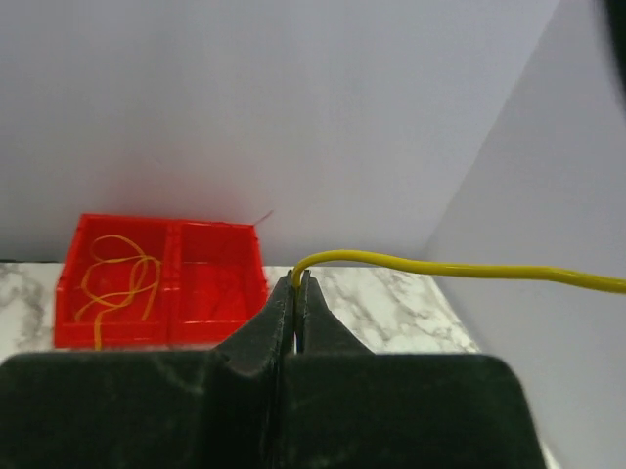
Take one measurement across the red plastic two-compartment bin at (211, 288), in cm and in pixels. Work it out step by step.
Physical span ≈ 23.9 cm
Opposite edges: (59, 280), (264, 280)
Apparent span = 264 − 59 = 205 px
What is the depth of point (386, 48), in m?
0.506
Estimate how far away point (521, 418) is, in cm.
3.1
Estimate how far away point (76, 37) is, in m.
0.408
